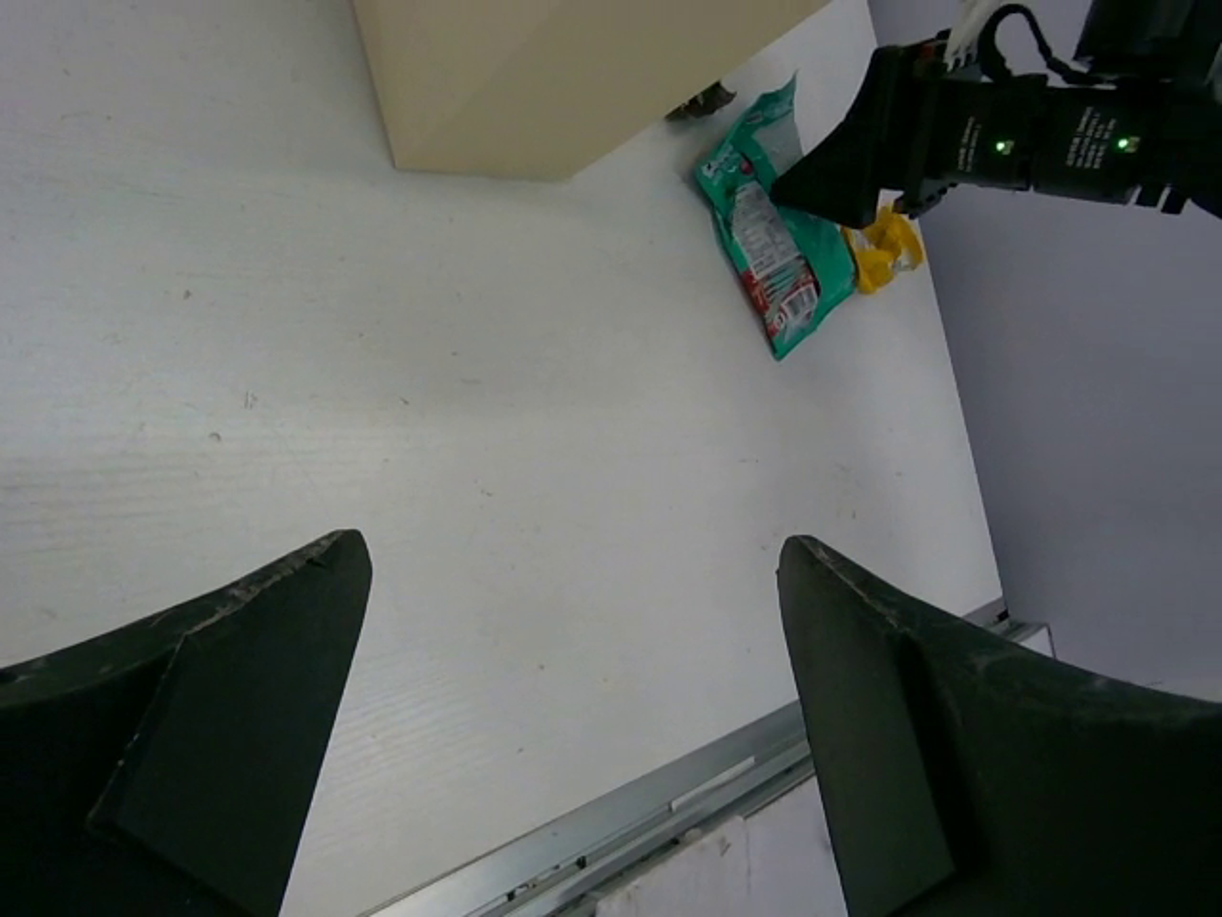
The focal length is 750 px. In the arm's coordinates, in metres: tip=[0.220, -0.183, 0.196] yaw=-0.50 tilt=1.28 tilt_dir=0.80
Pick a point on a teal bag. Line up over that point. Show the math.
Teal bag: pixel (791, 256)
Spot straight below the gripper: (261, 613)
Error right in the picture ≈ 0.311 m
Error up in the picture ≈ 0.262 m
Picture right, in the arm's axes = (cos(yaw), sin(yaw)) = (cos(-0.50), sin(-0.50)) = (0.878, -0.479)
Picture up, in the arm's axes = (-sin(yaw), cos(yaw)) = (0.479, 0.878)
Move = error right * picture right + error up * picture up = 0.311 * (0.878, -0.479) + 0.262 * (0.479, 0.878) = (0.399, 0.081) m
New position = tip + move = (0.220, -0.183) + (0.399, 0.081) = (0.619, -0.102) m
Distance to move = sqrt(0.399^2 + 0.081^2) = 0.407 m
Already lined up (within 0.02 m)? 0.407 >= 0.02, so no
